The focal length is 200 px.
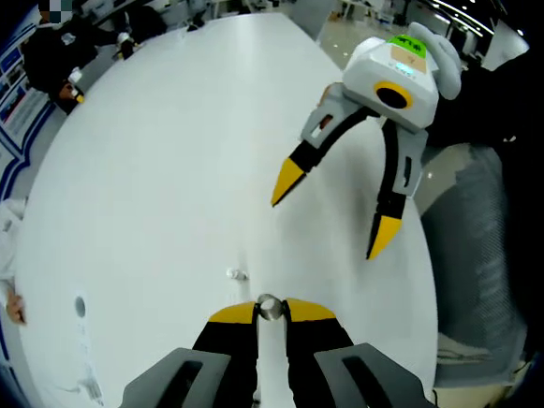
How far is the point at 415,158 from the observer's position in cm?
13.6

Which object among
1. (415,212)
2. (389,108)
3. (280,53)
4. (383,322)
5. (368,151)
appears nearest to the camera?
(389,108)

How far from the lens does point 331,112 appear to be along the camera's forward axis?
15.4cm

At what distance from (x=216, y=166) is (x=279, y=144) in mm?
106

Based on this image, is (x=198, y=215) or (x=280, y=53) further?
(x=280, y=53)

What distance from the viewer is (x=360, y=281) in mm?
220

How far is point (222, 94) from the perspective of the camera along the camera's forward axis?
0.39 metres

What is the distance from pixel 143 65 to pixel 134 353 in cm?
97.9

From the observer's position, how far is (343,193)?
0.896 ft

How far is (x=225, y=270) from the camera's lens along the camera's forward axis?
23.1 centimetres

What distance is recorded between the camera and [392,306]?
0.662 ft

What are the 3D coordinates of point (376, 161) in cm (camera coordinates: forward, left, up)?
(29.8, -17.7, 7.2)

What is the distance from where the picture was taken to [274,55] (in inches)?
18.78

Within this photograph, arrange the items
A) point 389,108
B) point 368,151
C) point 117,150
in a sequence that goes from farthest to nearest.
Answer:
point 117,150
point 368,151
point 389,108

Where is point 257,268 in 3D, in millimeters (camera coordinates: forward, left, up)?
(232, 18, -78)

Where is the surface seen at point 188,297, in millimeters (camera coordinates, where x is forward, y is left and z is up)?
(216, 105, -118)

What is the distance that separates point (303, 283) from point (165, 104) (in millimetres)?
479

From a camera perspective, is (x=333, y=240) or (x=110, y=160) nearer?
(x=333, y=240)

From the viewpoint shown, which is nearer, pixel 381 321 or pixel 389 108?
pixel 389 108

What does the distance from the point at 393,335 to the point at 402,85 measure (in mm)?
276

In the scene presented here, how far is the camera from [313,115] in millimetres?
162

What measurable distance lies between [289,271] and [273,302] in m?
0.12

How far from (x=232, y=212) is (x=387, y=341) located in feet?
0.91
